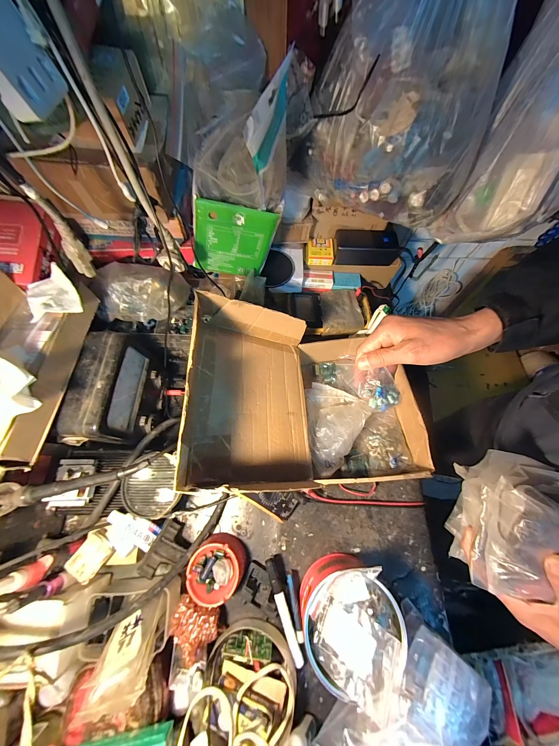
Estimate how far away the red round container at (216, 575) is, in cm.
39.2
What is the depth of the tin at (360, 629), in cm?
33.6
